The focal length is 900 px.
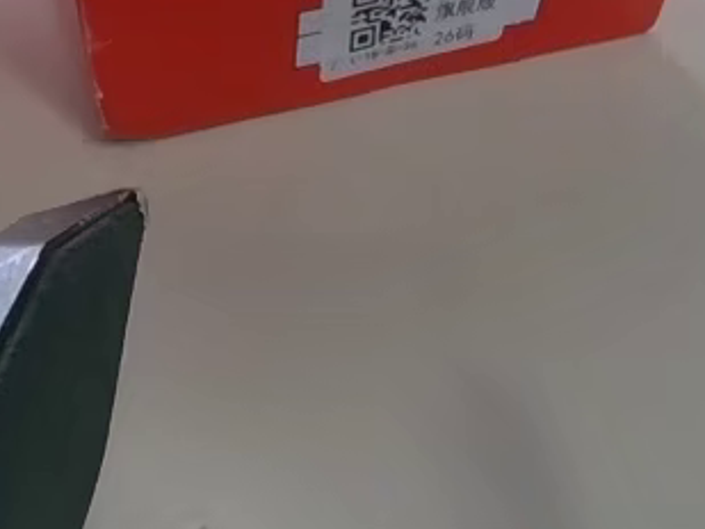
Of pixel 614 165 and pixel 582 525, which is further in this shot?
pixel 614 165

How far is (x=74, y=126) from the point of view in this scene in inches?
6.78

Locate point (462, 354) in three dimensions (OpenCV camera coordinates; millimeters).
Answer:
(17, 14, 141)

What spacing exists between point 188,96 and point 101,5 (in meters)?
0.026

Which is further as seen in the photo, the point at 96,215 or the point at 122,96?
the point at 122,96

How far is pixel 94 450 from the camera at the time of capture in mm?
87

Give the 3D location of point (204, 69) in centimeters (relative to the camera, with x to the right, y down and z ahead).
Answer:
(-2.7, -3.5, 16.0)

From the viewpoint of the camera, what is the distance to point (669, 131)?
177 millimetres

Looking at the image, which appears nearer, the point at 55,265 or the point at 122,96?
the point at 55,265

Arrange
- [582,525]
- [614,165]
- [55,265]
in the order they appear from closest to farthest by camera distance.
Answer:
1. [55,265]
2. [582,525]
3. [614,165]

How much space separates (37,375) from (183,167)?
0.324 feet

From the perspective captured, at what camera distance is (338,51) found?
6.63 inches

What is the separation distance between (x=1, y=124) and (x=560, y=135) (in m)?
0.108

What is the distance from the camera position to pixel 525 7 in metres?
0.178

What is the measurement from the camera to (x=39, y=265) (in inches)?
2.99

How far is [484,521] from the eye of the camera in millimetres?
126

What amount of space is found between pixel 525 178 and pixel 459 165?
13 mm

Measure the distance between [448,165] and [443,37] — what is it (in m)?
0.027

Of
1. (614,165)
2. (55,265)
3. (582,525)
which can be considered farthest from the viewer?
(614,165)

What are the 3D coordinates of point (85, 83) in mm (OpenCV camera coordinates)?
(-53, -37, 179)

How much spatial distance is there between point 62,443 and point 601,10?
150 millimetres

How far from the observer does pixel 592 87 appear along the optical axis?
0.185 metres

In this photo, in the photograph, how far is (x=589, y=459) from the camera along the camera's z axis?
131 mm
